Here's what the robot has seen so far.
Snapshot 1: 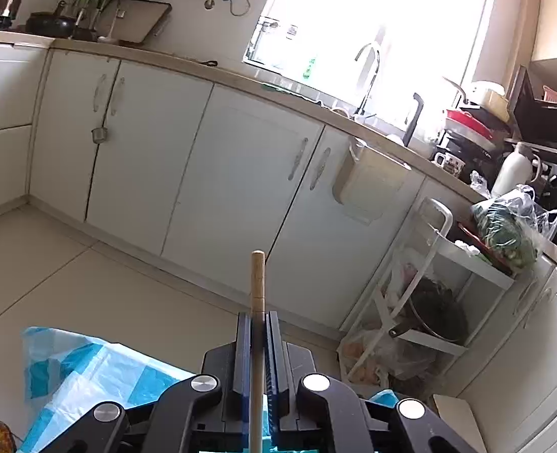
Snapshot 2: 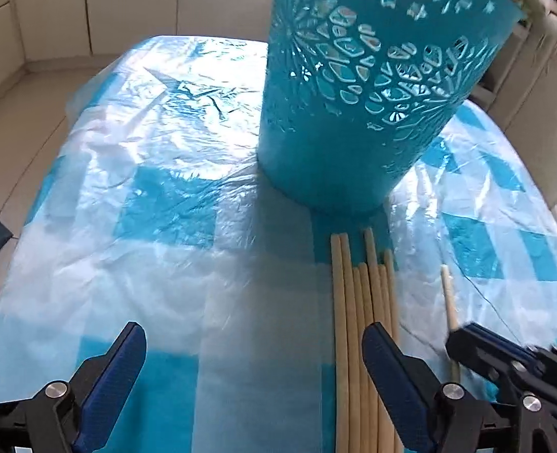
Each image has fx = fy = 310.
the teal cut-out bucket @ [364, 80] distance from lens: 119 millimetres
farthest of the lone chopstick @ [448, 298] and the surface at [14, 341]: the lone chopstick @ [448, 298]
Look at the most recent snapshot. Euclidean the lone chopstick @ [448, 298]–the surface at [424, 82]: 134 millimetres
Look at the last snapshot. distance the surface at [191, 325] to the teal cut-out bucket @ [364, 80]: 134 millimetres
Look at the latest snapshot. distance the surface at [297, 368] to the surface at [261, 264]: 57 millimetres
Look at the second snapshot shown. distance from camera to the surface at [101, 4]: 805 millimetres
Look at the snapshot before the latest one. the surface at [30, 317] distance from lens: 692 millimetres
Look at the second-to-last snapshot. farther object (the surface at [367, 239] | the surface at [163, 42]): the surface at [163, 42]
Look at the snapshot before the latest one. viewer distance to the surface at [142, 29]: 1227 millimetres
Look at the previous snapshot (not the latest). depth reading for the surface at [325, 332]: 1203 millimetres
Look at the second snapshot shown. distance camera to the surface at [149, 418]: 105 millimetres
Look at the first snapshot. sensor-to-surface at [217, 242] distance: 1108 millimetres
